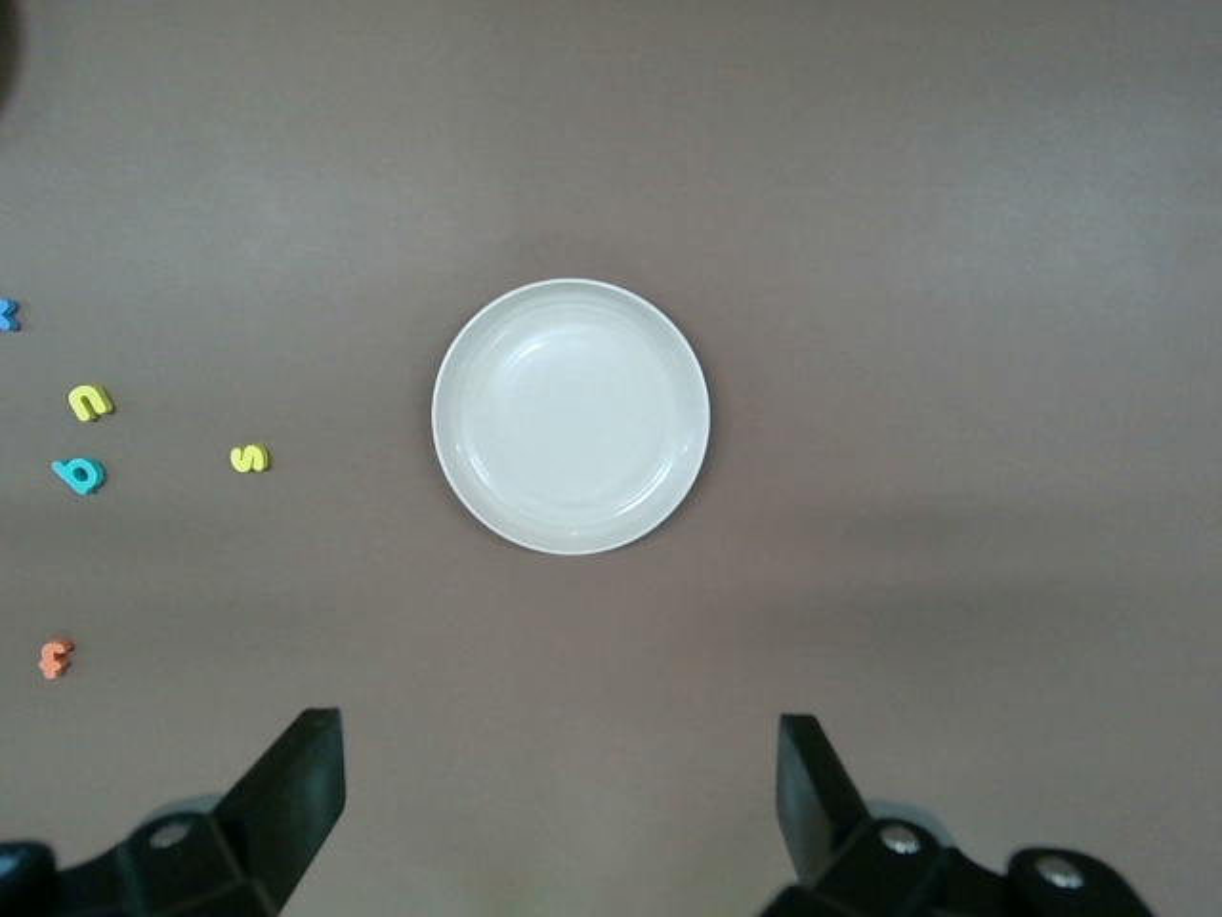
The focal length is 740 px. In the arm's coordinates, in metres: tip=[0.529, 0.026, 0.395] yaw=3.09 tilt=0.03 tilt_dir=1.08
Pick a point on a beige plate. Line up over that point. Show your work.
Beige plate: pixel (571, 417)
Going straight down, the gripper lands at: (602, 467)
Gap right in the image ≈ -0.023 m
Gap up in the image ≈ 0.038 m
Image right, in the arm's axes = (cos(yaw), sin(yaw)) = (cos(3.09), sin(3.09)) = (-0.999, 0.052)
Image up, in the arm's axes = (-sin(yaw), cos(yaw)) = (-0.052, -0.999)
Move = gap right * image right + gap up * image up = -0.023 * (-0.999, 0.052) + 0.038 * (-0.052, -0.999) = (0.021, -0.039) m
Target = tip + move = (0.529, 0.026) + (0.021, -0.039) = (0.550, -0.013) m
Length of the move = sqrt(0.021^2 + (-0.039)^2) = 0.044 m
Already lined up (within 0.02 m)? 0.044 >= 0.02, so no
